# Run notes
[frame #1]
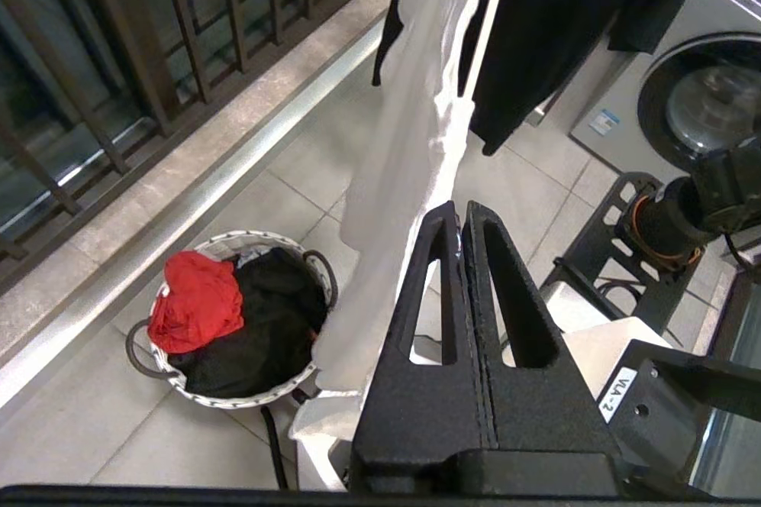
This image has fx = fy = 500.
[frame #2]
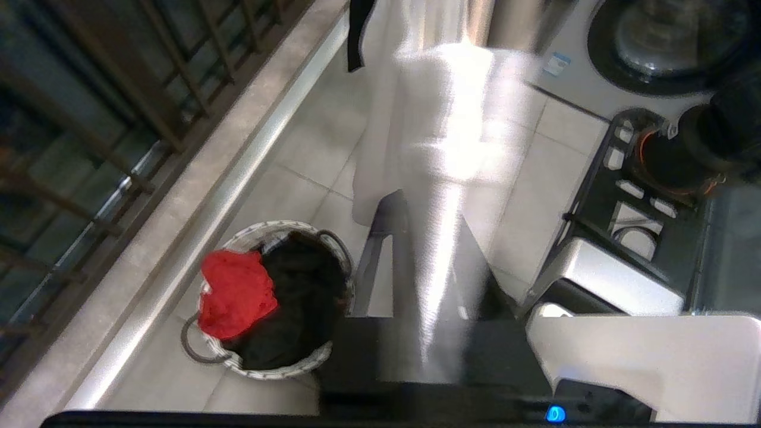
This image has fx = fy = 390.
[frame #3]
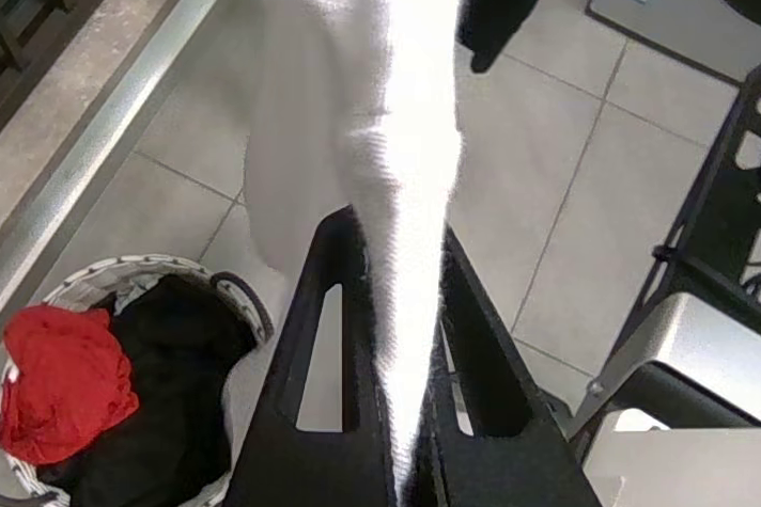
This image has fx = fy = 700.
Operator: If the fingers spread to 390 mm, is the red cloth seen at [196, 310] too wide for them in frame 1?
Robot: no
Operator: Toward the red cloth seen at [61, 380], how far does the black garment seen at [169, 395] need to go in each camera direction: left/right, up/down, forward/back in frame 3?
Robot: 127 mm to the left, 29 mm up, 53 mm back
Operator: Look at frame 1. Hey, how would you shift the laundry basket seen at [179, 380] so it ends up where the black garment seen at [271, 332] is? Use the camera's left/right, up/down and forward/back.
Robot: 161 mm to the right, 81 mm up, 72 mm forward
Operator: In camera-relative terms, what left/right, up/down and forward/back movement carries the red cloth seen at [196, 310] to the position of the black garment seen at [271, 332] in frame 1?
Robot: 131 mm to the right, 55 mm down, 60 mm forward
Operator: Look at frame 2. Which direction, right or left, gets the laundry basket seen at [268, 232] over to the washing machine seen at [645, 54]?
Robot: right
